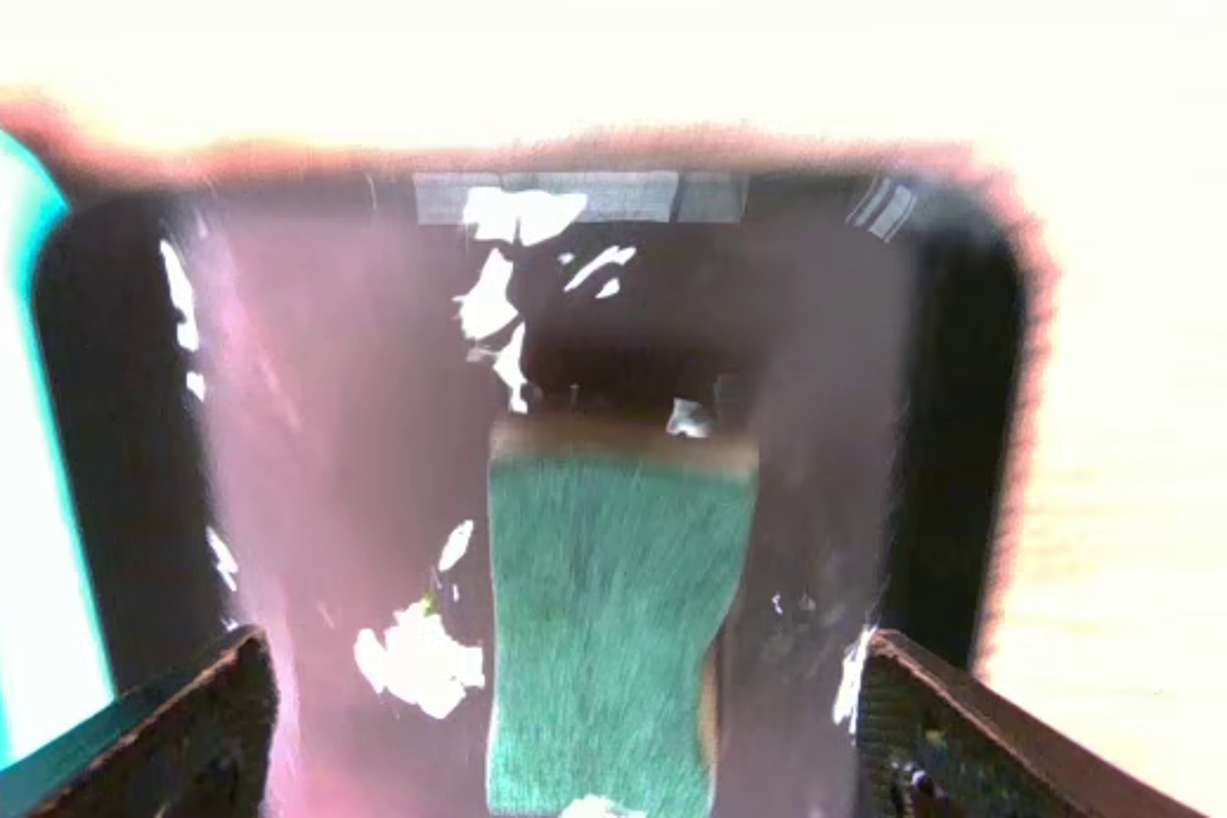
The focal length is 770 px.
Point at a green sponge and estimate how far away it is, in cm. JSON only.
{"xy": [620, 500], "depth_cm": 15.7}
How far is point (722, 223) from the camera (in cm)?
16.6
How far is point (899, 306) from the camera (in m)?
0.167
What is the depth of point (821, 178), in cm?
16.3
